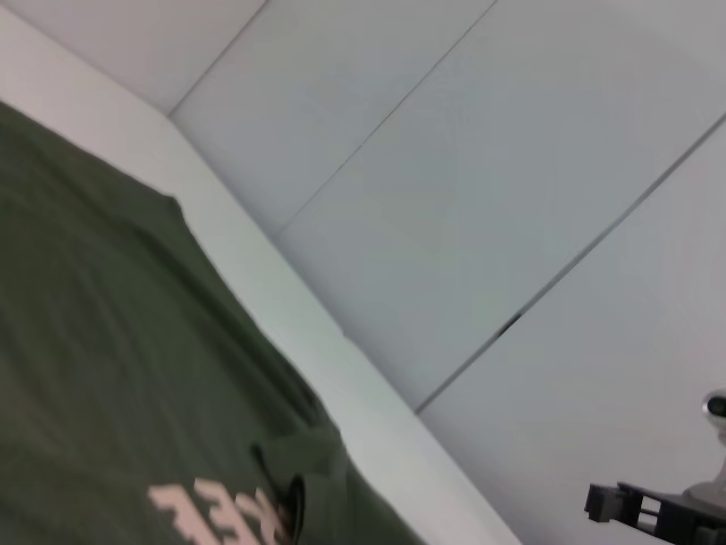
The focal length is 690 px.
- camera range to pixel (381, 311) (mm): 1015
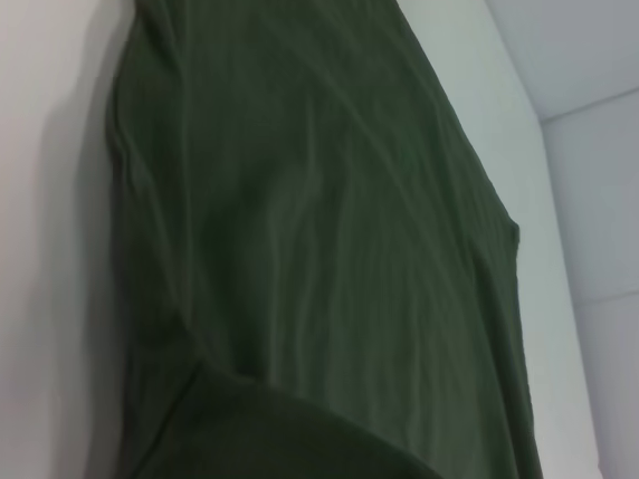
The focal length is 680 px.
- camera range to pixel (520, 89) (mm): 1019
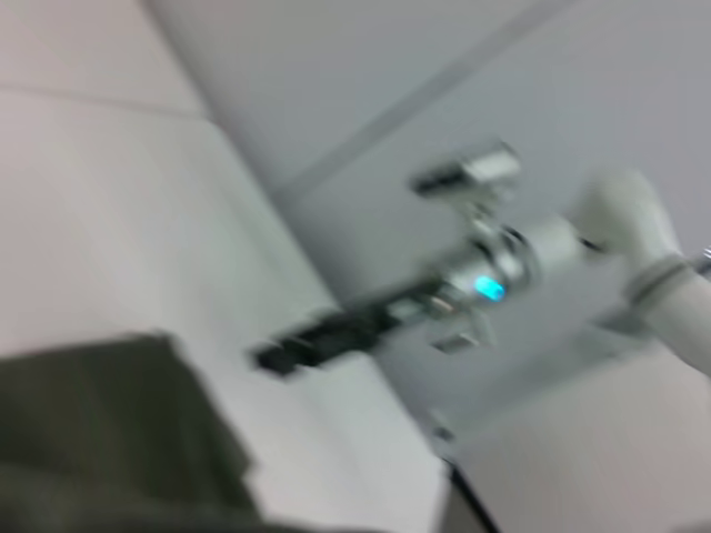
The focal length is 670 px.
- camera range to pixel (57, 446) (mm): 380
